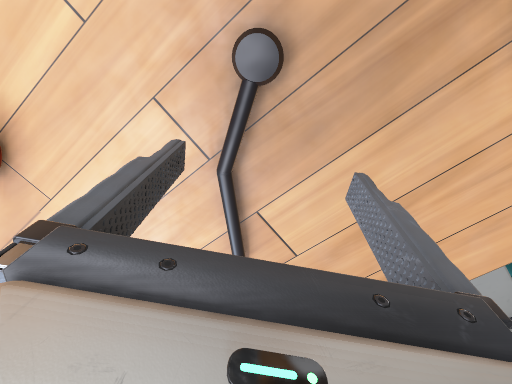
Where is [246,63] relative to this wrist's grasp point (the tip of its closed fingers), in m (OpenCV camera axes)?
(-0.017, -0.090, 0.014)

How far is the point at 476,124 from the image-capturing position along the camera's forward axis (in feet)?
0.832

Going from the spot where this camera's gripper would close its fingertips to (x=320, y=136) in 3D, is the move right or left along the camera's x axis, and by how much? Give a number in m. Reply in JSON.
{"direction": "right", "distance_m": 0.055}

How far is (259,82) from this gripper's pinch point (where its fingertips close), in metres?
0.081

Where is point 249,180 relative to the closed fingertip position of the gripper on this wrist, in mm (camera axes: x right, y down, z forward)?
(-16, 4, 85)

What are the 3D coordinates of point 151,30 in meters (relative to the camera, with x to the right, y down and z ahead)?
(-0.091, -0.141, 0.234)

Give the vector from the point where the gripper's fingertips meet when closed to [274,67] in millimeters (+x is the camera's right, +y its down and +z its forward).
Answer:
(6, -87, 14)

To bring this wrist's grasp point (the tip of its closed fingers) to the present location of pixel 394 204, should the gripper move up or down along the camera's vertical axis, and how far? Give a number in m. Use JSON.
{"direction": "down", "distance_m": 0.024}

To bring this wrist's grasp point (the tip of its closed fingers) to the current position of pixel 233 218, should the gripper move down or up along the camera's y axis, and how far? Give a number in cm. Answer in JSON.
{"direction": "down", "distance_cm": 4.6}

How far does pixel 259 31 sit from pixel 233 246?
0.218m

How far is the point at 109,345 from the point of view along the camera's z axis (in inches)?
1.96

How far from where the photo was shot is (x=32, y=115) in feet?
0.897

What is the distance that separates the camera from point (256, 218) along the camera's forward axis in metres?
0.313

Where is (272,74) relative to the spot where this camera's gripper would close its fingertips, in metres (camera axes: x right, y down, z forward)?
(0.005, -0.082, 0.017)

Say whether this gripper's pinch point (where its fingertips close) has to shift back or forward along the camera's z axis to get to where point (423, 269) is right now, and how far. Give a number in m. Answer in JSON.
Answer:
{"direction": "back", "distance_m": 0.098}

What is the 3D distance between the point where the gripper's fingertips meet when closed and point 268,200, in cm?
9.8

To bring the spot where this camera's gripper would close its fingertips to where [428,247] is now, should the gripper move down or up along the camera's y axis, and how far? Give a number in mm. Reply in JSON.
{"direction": "down", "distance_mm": 42}

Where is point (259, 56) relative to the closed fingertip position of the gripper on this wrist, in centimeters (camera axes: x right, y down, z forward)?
(-0.6, -9.4, 1.0)
